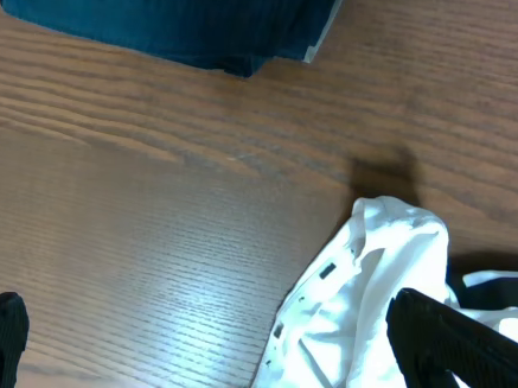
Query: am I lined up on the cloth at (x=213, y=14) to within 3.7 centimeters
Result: no
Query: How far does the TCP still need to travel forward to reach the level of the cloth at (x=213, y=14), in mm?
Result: 176 millimeters
